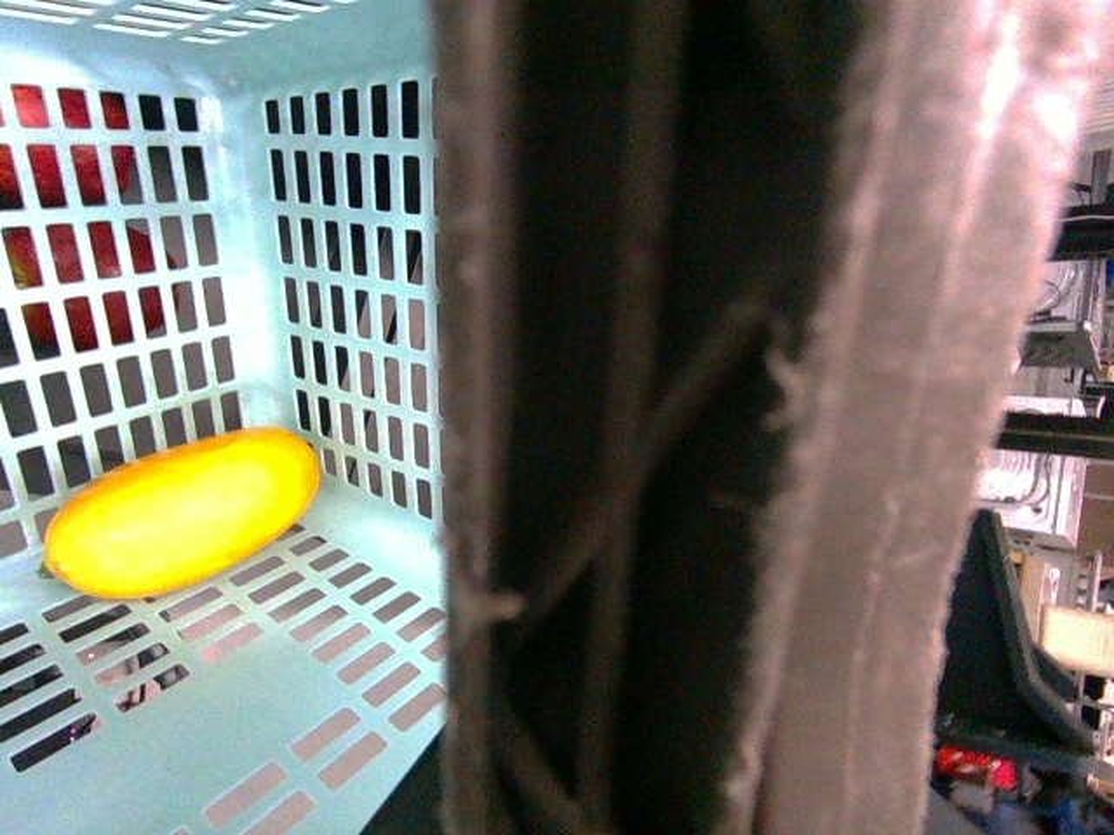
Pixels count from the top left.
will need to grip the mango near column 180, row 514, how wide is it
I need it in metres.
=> I'd say 0.058 m.
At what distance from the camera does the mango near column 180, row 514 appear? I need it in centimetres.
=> I'd estimate 28.0 cm.
